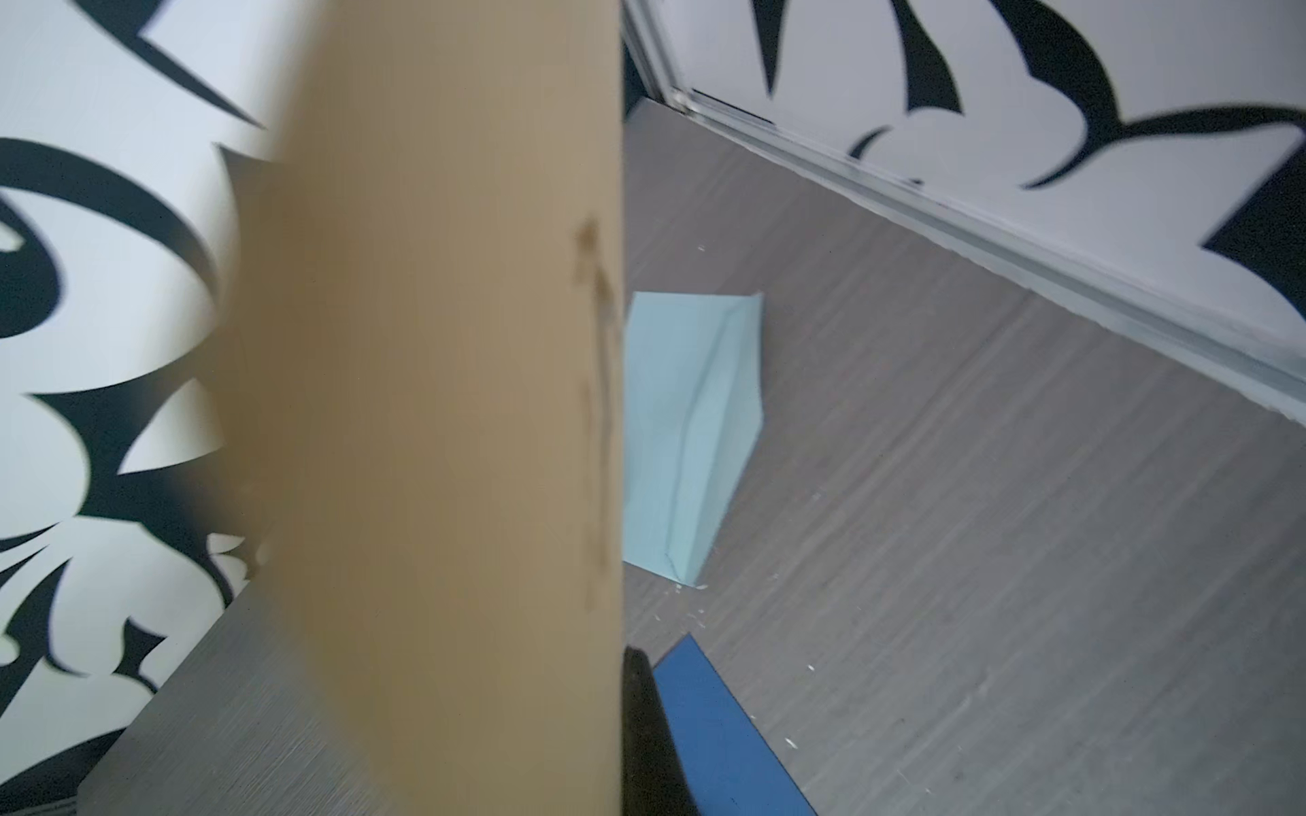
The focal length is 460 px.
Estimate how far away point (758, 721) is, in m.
0.291
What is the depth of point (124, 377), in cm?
39.9
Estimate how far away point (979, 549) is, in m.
0.269
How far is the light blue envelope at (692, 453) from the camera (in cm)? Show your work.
True size ≈ 22.9 cm
Opposite edges: (691, 585), (694, 295)
Apparent size = √((694 − 691)² + (585 − 295)²) = 290 px
Distance = focal length × true size / apparent size = 460 × 22.9 / 290 = 36.3 cm
